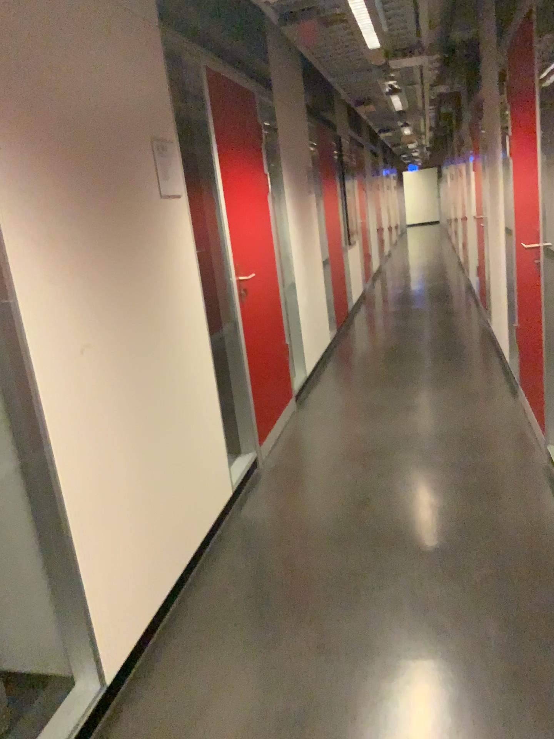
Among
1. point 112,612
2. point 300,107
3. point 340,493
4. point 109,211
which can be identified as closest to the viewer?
point 112,612

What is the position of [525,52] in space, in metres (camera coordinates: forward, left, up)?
(2.80, -1.13, 1.40)

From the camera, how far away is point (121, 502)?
6.51 feet

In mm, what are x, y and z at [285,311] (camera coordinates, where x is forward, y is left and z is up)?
(4391, -71, 353)

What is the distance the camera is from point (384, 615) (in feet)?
6.91

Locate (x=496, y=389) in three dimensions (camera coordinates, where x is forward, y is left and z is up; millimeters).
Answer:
(4207, -1504, -193)

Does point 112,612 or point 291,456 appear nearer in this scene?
point 112,612

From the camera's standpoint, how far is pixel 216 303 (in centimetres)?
314

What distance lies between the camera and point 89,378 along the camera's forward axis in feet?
6.09

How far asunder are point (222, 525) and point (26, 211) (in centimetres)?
175

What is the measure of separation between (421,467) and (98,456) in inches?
73.5

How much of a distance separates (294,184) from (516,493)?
2907mm

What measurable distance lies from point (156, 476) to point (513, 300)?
265 cm

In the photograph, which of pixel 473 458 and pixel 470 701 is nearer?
pixel 470 701

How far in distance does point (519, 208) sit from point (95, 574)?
2814 mm

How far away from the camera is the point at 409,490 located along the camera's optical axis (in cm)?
296

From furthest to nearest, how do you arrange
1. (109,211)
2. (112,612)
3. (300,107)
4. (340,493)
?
(300,107) → (340,493) → (109,211) → (112,612)

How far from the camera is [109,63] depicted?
81.5 inches

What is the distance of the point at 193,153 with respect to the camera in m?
3.01

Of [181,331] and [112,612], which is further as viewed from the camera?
[181,331]

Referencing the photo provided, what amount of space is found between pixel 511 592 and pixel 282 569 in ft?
2.80

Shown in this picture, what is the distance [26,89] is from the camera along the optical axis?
1.63 metres

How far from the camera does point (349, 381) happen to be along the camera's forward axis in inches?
189
